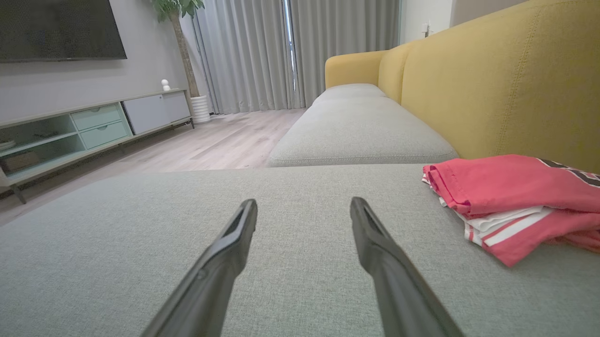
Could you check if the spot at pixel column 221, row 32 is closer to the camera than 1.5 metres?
No.
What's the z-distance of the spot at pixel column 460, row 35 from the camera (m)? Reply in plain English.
The estimated depth of the spot at pixel column 460, row 35 from the camera is 0.689 metres.
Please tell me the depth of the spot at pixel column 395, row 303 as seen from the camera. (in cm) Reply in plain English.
From the viewpoint of this photo, the spot at pixel column 395, row 303 is 6.3 centimetres away.
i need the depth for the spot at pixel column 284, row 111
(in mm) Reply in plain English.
The spot at pixel column 284, row 111 has a depth from the camera of 3530 millimetres.
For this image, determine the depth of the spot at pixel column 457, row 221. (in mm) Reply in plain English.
The camera sees the spot at pixel column 457, row 221 at a depth of 270 millimetres.
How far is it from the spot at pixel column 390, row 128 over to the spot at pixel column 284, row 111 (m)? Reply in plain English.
The spot at pixel column 390, row 128 and the spot at pixel column 284, row 111 are 3.020 metres apart.
